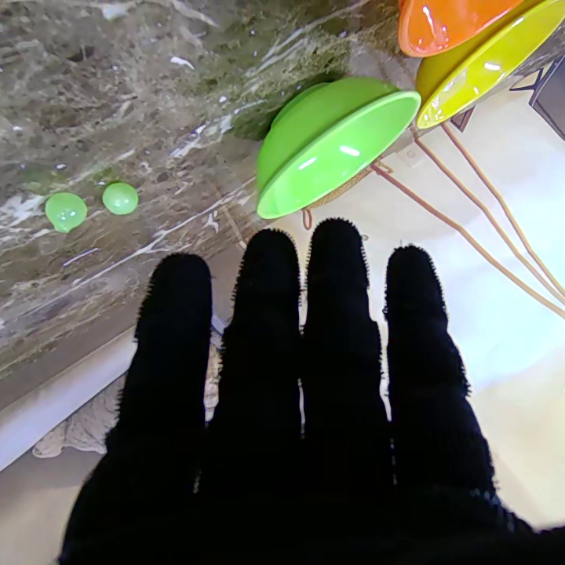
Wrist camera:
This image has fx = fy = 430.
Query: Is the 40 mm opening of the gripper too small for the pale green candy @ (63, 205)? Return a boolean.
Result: false
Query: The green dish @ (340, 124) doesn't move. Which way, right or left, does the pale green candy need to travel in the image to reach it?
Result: right
